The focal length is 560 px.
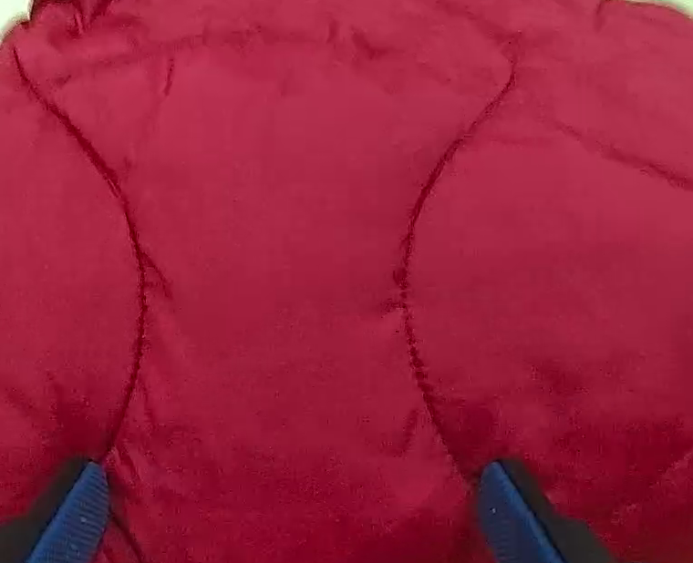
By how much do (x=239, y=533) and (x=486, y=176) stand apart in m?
0.105

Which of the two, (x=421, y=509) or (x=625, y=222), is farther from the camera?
(x=625, y=222)

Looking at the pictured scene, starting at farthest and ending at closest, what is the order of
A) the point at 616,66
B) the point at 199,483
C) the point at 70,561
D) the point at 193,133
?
1. the point at 616,66
2. the point at 193,133
3. the point at 199,483
4. the point at 70,561

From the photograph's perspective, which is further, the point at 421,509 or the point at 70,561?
the point at 421,509

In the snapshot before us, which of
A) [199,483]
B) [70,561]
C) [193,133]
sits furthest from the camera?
[193,133]

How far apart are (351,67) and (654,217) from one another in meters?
0.101

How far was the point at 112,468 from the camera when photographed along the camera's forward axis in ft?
0.328

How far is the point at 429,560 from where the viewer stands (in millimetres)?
109

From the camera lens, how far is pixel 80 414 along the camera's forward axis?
10.1cm

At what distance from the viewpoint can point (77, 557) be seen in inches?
3.28

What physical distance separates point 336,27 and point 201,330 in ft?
0.416

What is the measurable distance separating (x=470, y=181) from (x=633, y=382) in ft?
0.212

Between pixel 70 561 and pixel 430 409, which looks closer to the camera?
pixel 70 561

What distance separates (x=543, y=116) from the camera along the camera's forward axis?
167mm

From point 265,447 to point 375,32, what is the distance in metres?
0.149

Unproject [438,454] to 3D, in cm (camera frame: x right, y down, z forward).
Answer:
(1.9, 3.5, 11.0)

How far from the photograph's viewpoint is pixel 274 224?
4.96 inches

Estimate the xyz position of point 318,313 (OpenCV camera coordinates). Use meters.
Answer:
(-0.006, 0.007, 0.116)

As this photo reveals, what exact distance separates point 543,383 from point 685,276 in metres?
0.058

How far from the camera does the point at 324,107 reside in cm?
15.2

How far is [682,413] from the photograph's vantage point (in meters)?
0.120

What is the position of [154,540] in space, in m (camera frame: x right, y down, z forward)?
(-0.038, 0.052, 0.099)

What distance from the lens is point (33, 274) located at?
112mm
